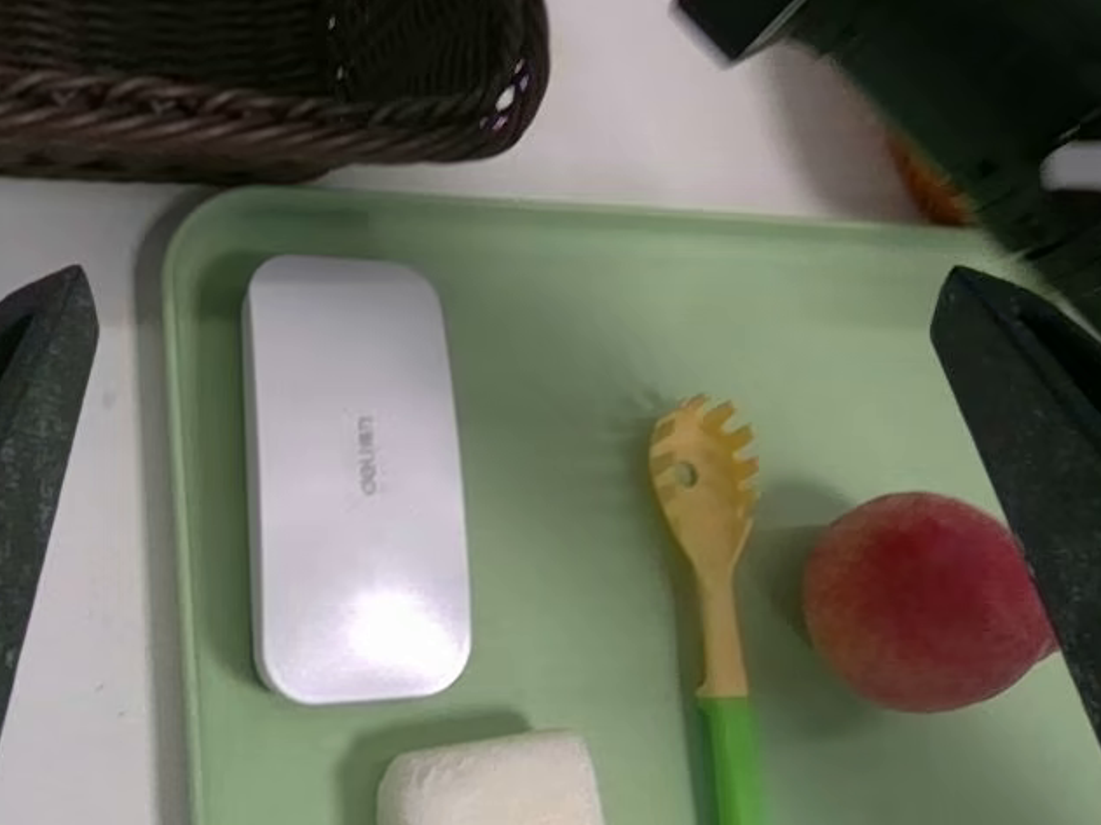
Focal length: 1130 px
**Question:** To get the soap block @ 489,806 onto the smooth white case @ 349,384, is the required image direction down or up?
**Answer:** up

**Question:** Is the smooth white case @ 349,384 more than 10 cm wide from edge to edge?
**Answer:** no

**Question:** Right or left? Which way must the smooth white case @ 349,384 be moved for it to appear horizontally centred in the photo?
**Answer:** right

